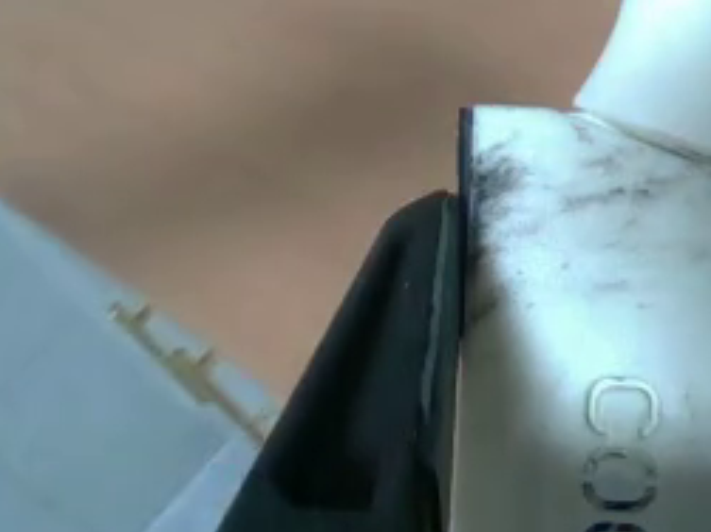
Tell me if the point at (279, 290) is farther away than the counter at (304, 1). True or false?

False.

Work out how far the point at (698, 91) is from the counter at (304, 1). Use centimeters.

80.5 cm.

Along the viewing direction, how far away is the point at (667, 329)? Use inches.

4.7 in.

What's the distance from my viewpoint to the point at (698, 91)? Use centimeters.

12.8 cm.

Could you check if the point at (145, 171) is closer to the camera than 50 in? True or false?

True.

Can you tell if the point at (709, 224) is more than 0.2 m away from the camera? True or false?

False.

